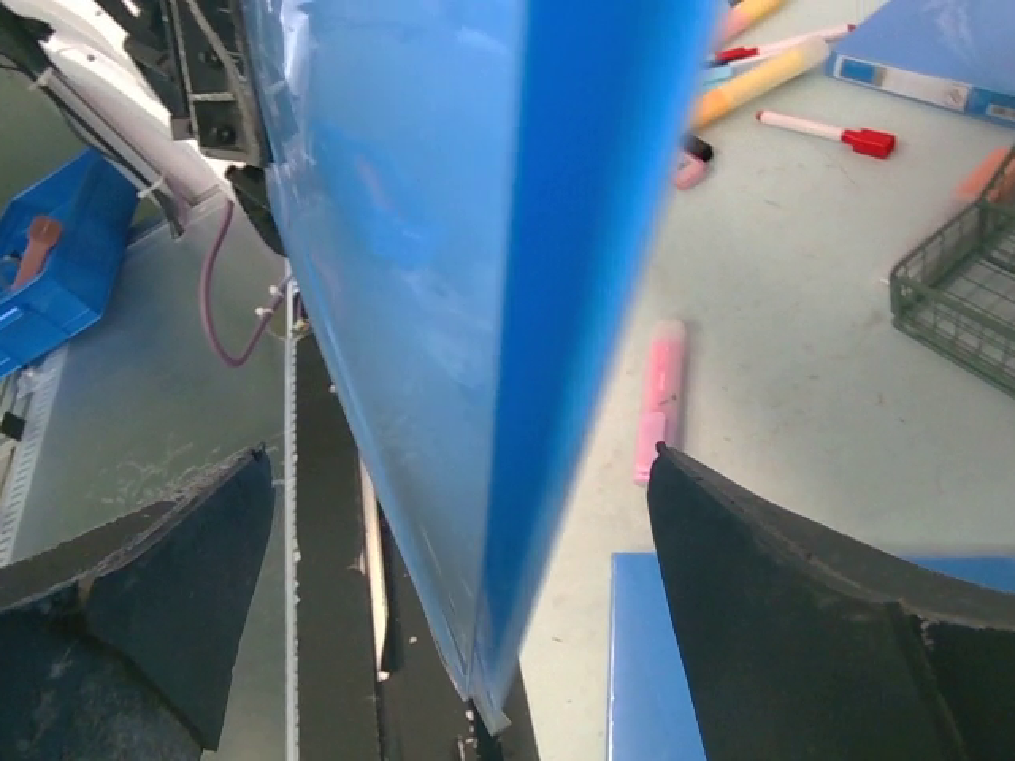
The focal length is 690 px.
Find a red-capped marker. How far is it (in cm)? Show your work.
Pixel: (874, 143)
Opposite edges: (757, 117), (894, 147)
Size in the image = sqrt((894 - 757)^2 + (147 - 117)^2) = 140 px
Physical size: about 10.2 cm
Distance = focal length * physical size / size in the image = 690 * 10.2 / 140 = 50.3 cm
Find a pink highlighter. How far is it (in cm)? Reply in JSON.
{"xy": [660, 416], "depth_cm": 42.1}
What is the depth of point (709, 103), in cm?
54.3
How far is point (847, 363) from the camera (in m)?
0.402
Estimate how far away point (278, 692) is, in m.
0.451
